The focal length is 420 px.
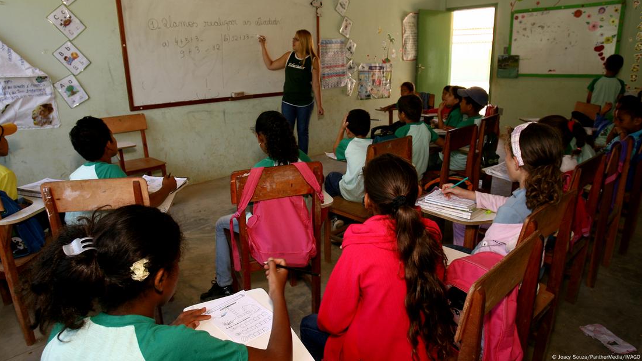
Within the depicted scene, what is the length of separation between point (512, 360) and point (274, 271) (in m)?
0.77

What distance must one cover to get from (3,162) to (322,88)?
141 inches

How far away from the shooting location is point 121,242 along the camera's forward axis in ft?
2.81

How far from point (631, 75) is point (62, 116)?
642 centimetres

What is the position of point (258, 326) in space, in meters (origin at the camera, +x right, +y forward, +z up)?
(-0.17, 1.11, -0.39)

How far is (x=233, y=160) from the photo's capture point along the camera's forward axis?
4864 millimetres

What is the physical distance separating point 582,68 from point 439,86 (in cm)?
198

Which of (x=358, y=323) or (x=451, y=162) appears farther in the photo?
(x=451, y=162)

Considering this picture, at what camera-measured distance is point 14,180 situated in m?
2.09

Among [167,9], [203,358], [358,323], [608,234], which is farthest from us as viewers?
[167,9]

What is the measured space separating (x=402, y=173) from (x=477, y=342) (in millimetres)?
483

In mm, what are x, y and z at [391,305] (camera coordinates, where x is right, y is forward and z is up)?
(184, 1092, -329)

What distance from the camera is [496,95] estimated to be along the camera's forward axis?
21.5 feet

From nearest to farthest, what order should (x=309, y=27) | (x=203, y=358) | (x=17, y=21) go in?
(x=203, y=358) → (x=17, y=21) → (x=309, y=27)

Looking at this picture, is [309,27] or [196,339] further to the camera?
[309,27]

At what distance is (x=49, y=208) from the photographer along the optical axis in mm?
1670

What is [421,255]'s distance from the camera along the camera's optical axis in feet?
3.55

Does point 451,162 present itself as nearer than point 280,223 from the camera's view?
No

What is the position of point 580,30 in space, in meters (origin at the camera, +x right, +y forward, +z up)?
(3.45, 5.54, 1.99)

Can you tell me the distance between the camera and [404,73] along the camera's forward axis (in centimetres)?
659

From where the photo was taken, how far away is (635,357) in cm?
189

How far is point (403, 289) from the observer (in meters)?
1.09

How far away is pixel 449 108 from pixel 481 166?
151 cm
